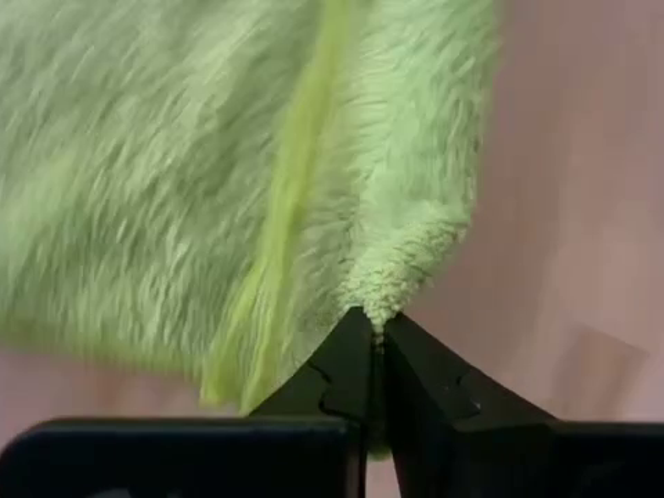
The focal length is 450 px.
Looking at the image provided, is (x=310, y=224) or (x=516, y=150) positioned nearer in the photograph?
(x=310, y=224)

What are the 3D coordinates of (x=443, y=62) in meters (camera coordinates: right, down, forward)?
(0.029, -0.049, 0.117)

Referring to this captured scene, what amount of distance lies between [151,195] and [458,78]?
8.5cm

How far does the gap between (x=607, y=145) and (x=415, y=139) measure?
0.256 ft

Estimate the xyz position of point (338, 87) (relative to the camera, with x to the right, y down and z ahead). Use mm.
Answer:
(2, -43, 121)

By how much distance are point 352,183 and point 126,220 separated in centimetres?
5.9

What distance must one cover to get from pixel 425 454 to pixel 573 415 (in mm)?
103

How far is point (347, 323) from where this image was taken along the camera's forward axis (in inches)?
3.73

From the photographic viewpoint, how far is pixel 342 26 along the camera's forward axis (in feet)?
0.401

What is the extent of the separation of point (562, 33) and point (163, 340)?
0.154 m

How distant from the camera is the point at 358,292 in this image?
0.106 m

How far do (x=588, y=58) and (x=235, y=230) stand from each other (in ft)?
0.417

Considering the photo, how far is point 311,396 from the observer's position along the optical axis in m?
0.064

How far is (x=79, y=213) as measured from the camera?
11.5 centimetres

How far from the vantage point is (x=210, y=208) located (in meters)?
0.119

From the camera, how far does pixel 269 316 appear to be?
117 millimetres

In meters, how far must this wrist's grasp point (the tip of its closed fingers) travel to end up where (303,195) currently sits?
0.040

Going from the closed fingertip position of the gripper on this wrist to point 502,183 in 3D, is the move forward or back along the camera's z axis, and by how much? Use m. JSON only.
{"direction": "forward", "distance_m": 0.029}

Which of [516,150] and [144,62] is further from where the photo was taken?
[516,150]

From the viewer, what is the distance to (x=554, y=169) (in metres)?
0.142

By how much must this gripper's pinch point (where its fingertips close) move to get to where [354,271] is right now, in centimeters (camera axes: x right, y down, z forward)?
(-0.7, -1.4, 0.1)

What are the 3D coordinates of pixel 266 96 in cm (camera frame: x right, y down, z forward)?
(-1.8, -4.1, 12.0)

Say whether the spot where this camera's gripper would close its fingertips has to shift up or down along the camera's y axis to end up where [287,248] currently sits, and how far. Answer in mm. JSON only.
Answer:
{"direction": "up", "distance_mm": 20}

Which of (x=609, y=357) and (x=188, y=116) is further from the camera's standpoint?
(x=609, y=357)

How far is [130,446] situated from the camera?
3.6 centimetres
